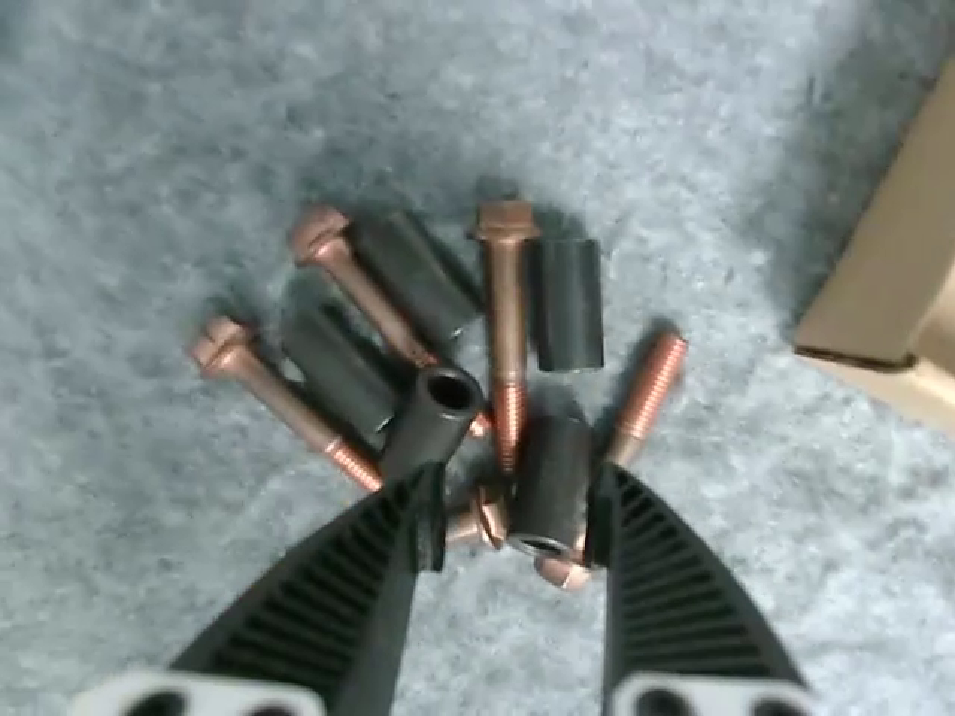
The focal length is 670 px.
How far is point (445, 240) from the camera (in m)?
0.182
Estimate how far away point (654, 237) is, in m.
0.182
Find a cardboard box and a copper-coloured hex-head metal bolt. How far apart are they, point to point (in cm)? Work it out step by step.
Cardboard box: at (876, 327), depth ≈ 14.6 cm
Copper-coloured hex-head metal bolt: at (505, 223), depth ≈ 17.1 cm
Gap across the image ≈ 8.5 cm
Depth gap = 17.1 - 14.6 = 2.5 cm
Total distance = √(gap across the image² + depth gap²) = √(8.5² + 2.5²) = 8.9 cm
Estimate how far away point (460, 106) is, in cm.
17.9
